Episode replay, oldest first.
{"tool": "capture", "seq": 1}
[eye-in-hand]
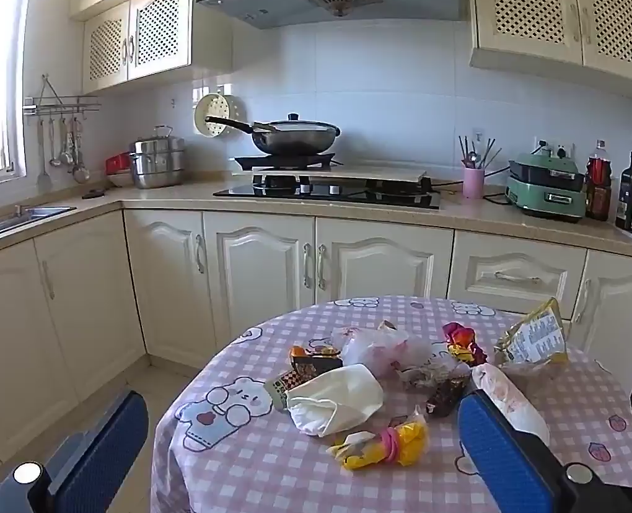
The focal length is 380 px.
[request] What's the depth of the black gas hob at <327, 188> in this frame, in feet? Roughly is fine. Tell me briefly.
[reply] Estimated at 4 ft.
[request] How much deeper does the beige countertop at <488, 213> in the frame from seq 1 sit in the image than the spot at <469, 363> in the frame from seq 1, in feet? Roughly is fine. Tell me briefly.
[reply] The beige countertop at <488, 213> in the frame from seq 1 is farther by 2 ft.
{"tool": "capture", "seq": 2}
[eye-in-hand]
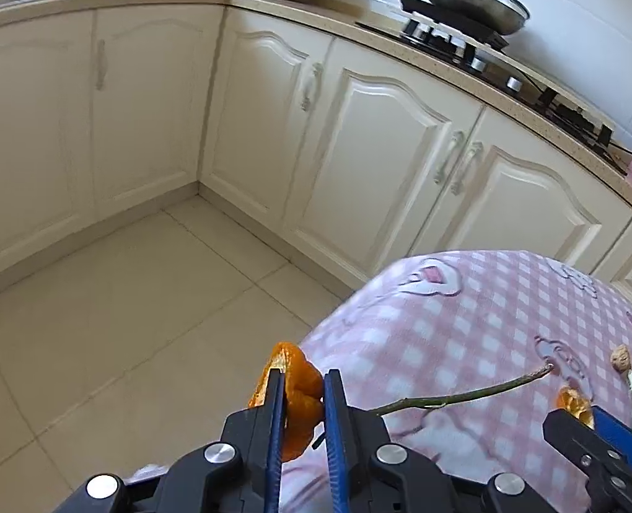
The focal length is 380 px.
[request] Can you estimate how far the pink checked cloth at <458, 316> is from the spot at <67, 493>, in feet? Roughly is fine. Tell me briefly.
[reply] That's roughly 3 ft.
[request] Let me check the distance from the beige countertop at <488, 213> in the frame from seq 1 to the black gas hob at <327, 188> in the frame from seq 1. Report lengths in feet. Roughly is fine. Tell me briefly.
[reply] Close to 2 ft.
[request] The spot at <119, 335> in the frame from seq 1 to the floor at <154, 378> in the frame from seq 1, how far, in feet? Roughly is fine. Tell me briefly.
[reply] roughly 1 ft
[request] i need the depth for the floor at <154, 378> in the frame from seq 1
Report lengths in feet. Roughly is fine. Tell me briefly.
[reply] That's 5 ft.
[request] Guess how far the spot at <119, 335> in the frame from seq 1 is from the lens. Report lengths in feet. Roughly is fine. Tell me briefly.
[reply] Its depth is about 5 ft.
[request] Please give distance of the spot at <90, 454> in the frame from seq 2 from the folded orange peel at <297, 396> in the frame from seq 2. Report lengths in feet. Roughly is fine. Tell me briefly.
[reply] I'd say 3 ft.
